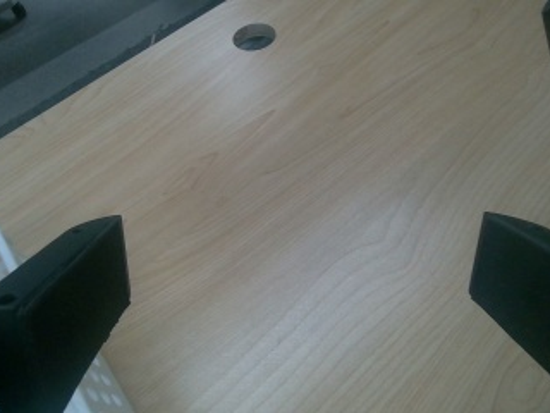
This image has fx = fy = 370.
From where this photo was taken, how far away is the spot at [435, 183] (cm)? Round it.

30

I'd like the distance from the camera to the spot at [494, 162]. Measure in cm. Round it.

31

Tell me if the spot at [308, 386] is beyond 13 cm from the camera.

yes

